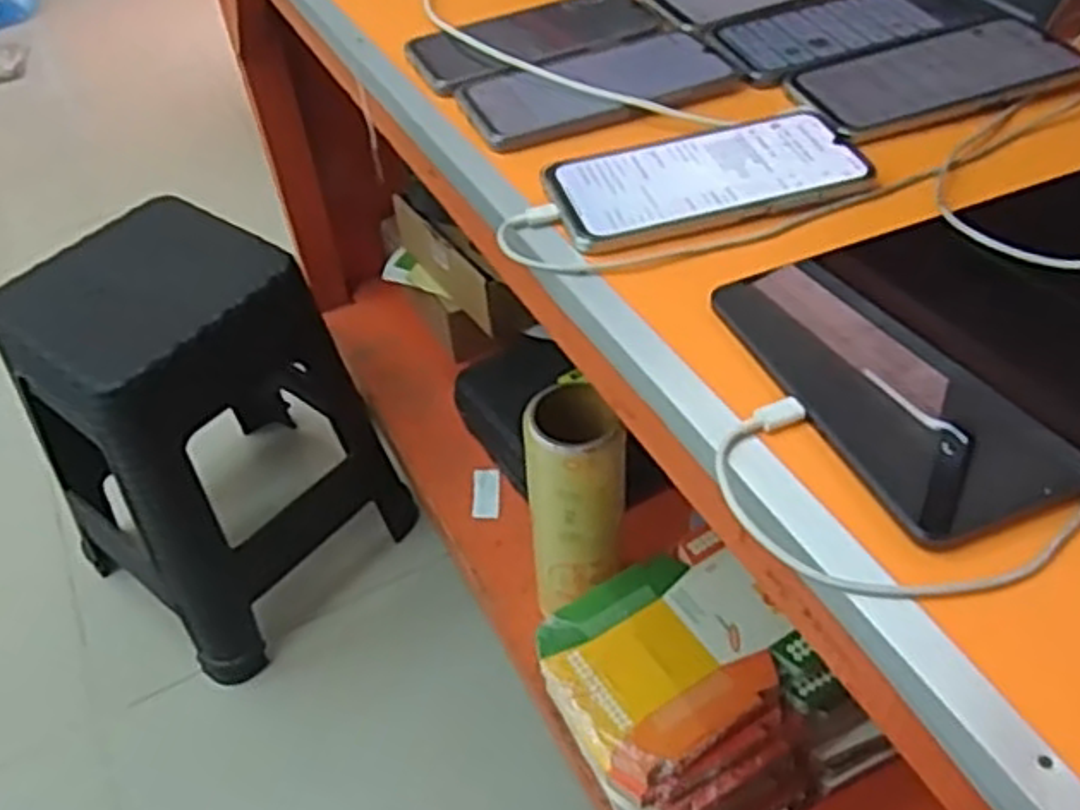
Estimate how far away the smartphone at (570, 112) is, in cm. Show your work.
Opposite edges: (472, 123), (720, 56)
Physical span across the view ≈ 16.4 cm
Span in pixels = sqrt((720 - 472)^2 + (123 - 56)^2) = 257 px
Focal length ≈ 960 px
Distance = focal length * physical span / span in pixels = 960 * 16.4 / 257 = 61.3 cm
